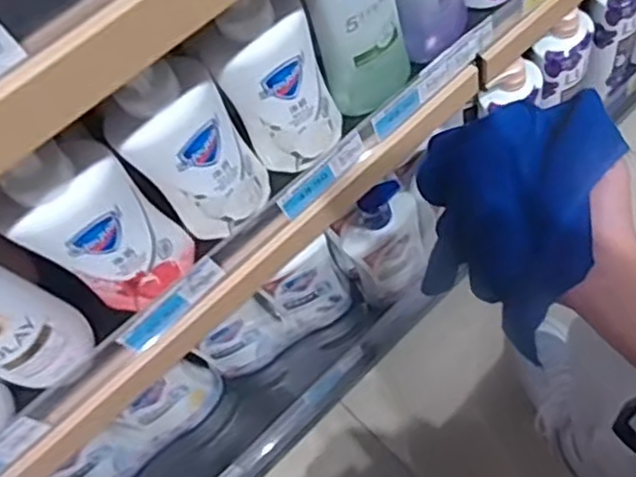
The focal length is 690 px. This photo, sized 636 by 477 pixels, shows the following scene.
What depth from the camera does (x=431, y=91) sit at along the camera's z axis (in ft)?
2.176

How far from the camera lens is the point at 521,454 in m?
0.940

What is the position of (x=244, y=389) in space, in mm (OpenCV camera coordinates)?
(-93, 209, 1005)

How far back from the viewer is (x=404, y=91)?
2.135 ft

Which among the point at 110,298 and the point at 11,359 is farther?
the point at 110,298

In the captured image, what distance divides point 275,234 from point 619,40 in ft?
1.964

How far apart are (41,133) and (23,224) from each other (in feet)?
0.235

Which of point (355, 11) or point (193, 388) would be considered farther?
point (193, 388)

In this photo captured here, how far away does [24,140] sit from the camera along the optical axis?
47.2 centimetres

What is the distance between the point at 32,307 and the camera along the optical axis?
55.7 centimetres

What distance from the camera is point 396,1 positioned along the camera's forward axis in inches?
24.14

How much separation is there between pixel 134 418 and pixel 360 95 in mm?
476

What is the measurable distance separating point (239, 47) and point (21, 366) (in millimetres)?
296

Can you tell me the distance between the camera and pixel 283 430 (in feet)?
3.092

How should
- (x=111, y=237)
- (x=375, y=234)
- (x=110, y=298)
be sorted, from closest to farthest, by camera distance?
(x=111, y=237) → (x=110, y=298) → (x=375, y=234)

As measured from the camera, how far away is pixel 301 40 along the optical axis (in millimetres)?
556

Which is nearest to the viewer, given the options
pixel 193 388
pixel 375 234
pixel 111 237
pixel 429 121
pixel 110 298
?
pixel 111 237

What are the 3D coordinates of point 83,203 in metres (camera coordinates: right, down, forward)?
(-0.158, -0.026, 0.520)

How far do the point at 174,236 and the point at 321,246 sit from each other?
0.816ft

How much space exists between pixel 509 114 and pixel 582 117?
5.0cm

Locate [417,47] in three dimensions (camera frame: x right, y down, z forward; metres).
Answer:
(0.101, -0.190, 0.669)

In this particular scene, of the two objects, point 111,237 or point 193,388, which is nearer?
point 111,237

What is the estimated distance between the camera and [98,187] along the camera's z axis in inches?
20.59
